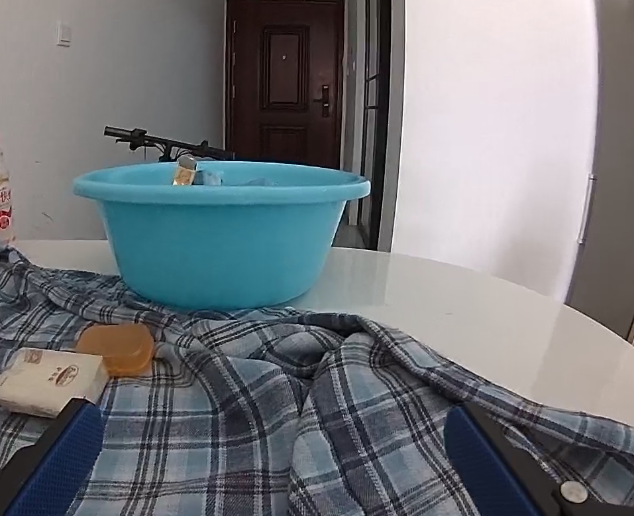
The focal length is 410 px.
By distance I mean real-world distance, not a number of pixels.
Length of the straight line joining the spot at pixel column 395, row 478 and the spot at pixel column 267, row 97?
422.8cm
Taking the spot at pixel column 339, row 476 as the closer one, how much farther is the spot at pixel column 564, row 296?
156.8cm
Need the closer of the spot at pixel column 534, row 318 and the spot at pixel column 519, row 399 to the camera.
the spot at pixel column 519, row 399
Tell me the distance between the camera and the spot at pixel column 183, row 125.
272.7cm
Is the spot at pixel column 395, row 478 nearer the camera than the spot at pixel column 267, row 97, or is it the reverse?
the spot at pixel column 395, row 478
